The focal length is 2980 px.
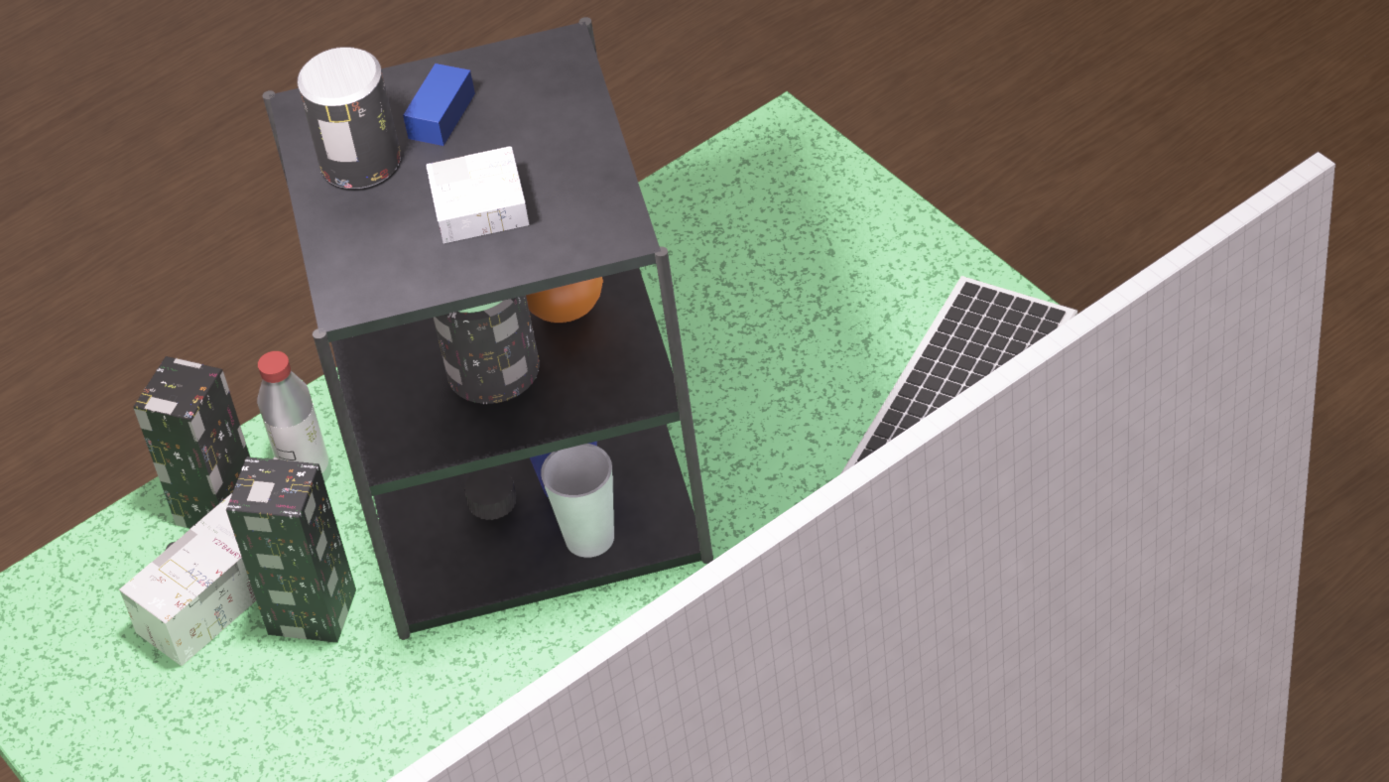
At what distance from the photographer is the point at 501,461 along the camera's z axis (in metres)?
2.727

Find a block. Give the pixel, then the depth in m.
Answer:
(439,104), 2.689 m

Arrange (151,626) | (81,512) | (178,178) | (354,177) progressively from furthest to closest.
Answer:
1. (178,178)
2. (81,512)
3. (151,626)
4. (354,177)

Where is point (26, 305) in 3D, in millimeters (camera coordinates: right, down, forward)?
(-1024, -132, 4562)

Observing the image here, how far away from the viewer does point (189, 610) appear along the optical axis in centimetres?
284.3

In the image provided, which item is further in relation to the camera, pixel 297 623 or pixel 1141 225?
pixel 1141 225

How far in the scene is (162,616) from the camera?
9.277 ft

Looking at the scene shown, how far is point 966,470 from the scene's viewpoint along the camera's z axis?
2.468m

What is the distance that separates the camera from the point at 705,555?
288.5cm

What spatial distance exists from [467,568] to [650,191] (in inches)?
21.61

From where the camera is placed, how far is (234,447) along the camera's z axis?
2.941m

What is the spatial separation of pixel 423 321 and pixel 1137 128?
6.584 feet

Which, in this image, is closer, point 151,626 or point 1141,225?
point 151,626

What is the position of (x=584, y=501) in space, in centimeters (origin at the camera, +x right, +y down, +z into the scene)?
(-10.4, 10.5, 282.2)

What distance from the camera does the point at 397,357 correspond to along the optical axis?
110.76 inches

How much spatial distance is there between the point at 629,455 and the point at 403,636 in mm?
299

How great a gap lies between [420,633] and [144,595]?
0.871 feet

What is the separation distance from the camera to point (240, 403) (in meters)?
4.382
